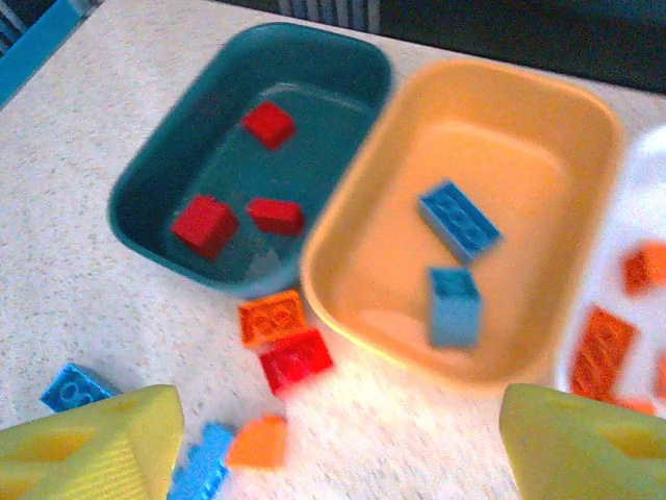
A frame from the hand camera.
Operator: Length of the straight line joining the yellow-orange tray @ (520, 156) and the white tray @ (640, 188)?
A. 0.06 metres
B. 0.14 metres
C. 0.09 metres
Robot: C
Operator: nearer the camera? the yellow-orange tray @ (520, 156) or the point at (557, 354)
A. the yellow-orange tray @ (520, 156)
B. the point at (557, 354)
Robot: B
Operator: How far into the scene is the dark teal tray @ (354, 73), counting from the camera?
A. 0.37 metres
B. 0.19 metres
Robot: A
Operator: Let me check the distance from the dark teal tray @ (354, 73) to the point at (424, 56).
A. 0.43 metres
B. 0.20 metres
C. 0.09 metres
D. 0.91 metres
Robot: C
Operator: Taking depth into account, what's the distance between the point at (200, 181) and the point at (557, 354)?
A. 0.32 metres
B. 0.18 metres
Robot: A
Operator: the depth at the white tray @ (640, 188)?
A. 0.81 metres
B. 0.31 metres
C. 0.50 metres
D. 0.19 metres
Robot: B
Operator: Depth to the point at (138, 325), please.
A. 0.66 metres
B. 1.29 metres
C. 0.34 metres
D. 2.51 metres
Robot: C
